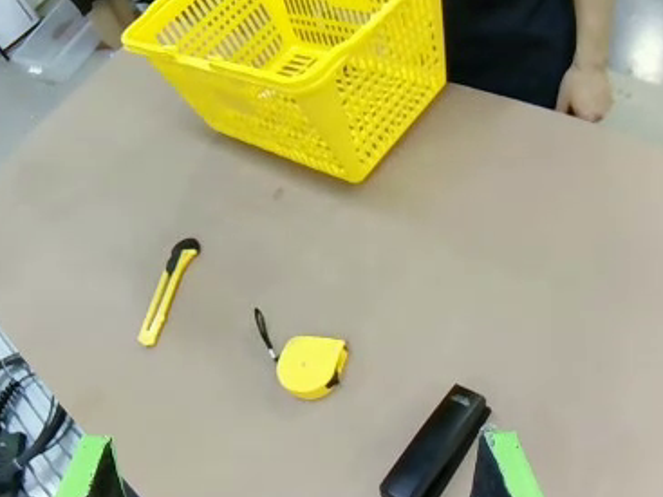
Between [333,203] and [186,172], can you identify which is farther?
[186,172]

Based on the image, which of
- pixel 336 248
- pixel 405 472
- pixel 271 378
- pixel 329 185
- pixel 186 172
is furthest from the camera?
pixel 186 172

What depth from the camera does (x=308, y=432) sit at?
57.9 cm

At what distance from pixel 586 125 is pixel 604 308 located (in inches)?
9.19

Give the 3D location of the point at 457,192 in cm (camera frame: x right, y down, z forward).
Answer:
(13.5, -5.9, 68.9)

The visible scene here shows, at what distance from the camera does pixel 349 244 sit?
69.6 cm

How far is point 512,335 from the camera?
1.870ft

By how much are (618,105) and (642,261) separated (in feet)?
5.097

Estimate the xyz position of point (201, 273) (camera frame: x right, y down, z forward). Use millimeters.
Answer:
(-150, 29, 744)

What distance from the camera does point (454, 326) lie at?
59.6cm

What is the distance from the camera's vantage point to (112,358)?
2.336 ft

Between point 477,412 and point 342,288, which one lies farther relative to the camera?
point 342,288

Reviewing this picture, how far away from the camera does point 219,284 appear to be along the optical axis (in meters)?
0.723

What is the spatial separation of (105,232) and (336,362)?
1.401 feet

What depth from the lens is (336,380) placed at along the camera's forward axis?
594 mm

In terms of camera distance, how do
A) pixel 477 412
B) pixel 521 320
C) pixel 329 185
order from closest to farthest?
pixel 477 412 → pixel 521 320 → pixel 329 185

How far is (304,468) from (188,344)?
0.205 metres

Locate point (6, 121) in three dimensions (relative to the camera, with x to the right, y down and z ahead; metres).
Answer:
(-1.719, -0.675, 3.133)

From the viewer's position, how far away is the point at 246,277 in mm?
717

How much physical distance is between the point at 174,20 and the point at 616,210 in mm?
597

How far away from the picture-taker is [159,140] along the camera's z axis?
940mm

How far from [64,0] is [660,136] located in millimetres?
3613

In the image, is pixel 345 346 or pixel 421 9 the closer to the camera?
pixel 345 346
